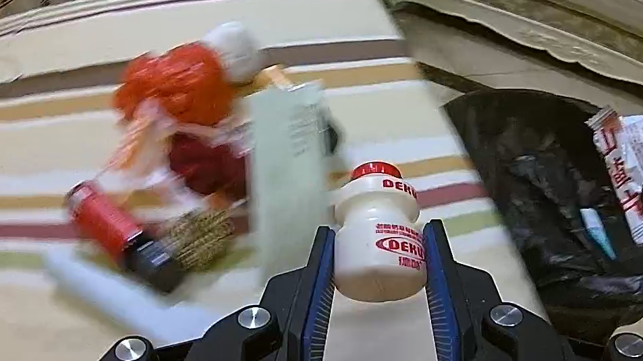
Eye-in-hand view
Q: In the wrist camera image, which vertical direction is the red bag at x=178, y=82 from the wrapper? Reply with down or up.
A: up
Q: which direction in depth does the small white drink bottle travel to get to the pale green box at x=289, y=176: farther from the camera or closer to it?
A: farther
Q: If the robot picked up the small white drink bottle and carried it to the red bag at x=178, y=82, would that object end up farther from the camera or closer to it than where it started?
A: farther
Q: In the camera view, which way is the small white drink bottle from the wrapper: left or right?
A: left
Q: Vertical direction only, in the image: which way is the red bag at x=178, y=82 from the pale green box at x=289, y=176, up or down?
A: up
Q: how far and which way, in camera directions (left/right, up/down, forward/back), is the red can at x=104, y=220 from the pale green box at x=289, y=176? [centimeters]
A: 8.5 cm left / 2.1 cm down / 1.7 cm back
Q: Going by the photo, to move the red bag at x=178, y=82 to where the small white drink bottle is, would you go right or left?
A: right
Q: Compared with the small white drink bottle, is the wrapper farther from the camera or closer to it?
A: farther
